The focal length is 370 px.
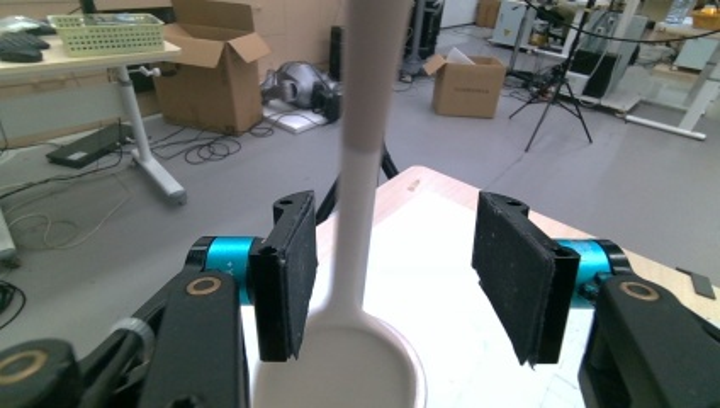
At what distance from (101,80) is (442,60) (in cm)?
196.3

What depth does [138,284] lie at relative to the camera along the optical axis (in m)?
1.21

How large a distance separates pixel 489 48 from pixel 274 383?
4471 millimetres

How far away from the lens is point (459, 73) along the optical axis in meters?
2.48

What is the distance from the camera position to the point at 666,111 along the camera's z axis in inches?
119.44

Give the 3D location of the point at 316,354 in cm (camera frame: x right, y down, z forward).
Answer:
(-4.1, 13.9, 34.1)

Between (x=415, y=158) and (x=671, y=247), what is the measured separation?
1226 millimetres

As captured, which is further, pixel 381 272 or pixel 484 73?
pixel 484 73

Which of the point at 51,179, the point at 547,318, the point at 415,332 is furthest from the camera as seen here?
the point at 51,179

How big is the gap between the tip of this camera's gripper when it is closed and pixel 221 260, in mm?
52

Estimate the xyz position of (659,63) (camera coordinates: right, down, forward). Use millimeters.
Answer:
(3009, -1410, 3677)

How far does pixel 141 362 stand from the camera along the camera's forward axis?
0.204 feet

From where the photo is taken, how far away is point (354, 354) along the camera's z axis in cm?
34.4

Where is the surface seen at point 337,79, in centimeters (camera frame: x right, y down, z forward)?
(-19.5, -104.4, 307.9)

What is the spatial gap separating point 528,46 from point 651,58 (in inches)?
46.36

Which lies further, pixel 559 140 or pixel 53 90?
pixel 559 140

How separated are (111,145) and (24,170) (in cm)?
36.4

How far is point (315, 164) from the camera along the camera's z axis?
1938 mm

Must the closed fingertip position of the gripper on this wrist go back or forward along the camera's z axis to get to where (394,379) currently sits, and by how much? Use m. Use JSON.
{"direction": "forward", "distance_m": 0.216}

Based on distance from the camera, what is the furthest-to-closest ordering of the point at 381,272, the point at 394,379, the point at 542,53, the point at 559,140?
1. the point at 542,53
2. the point at 559,140
3. the point at 381,272
4. the point at 394,379

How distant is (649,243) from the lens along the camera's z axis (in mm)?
1574

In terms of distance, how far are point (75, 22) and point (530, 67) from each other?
11.820ft

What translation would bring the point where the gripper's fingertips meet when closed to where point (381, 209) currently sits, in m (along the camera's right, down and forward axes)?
(0.022, 0.001, 0.443)

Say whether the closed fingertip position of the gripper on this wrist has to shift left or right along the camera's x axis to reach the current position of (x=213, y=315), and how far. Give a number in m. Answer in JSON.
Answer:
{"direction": "left", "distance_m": 0.034}

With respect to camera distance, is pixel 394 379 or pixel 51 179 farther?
pixel 51 179

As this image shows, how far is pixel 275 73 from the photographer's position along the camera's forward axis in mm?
2424

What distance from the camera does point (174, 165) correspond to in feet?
5.99
